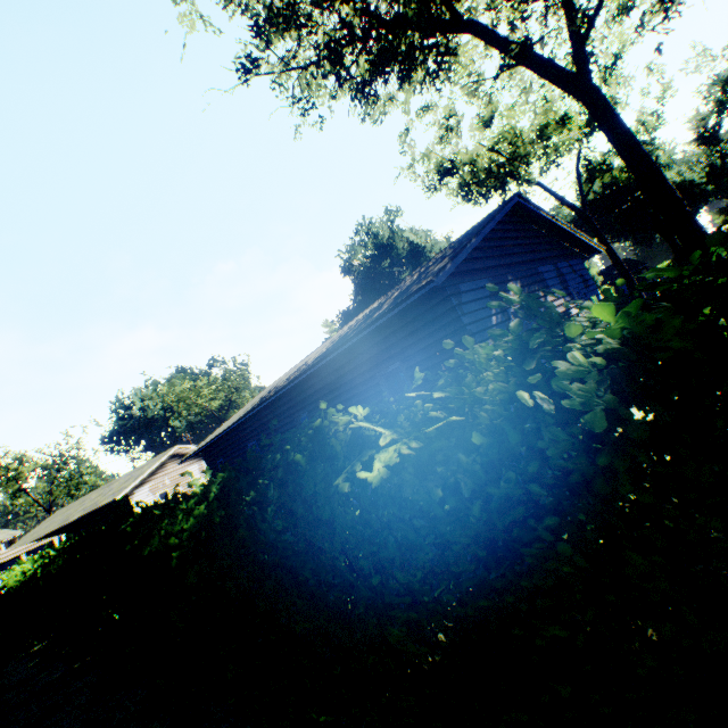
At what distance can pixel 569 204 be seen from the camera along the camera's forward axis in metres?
27.7

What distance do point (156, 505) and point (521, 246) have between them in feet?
37.7

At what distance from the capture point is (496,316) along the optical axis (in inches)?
343

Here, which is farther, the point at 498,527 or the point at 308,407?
the point at 308,407

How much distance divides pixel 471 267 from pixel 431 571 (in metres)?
7.83

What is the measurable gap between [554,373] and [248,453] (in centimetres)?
266

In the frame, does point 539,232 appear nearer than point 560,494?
No

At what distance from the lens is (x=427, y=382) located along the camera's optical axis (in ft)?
29.0

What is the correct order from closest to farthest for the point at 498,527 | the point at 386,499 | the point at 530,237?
the point at 498,527, the point at 386,499, the point at 530,237

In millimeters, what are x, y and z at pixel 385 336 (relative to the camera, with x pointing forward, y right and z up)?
(9414, 544, 721)

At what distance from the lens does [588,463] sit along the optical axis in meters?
1.63

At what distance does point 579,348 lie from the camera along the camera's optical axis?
156 cm

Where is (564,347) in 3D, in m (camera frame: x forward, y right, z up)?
(1.61, 0.89, 0.07)

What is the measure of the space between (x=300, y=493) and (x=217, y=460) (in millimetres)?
19777

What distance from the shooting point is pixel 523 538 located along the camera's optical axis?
1.67 m

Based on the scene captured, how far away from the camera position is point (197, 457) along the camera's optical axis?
3475 centimetres

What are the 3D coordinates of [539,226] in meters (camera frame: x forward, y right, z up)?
(12.83, 6.19, 4.83)

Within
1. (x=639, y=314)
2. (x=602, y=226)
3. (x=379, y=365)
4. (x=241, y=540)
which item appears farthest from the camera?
(x=602, y=226)

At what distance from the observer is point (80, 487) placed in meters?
61.9

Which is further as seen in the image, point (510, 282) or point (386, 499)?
point (510, 282)

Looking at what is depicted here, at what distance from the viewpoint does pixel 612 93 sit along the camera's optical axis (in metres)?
13.9

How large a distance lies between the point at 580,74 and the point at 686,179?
54.0m

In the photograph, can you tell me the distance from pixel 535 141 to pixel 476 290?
21.9m
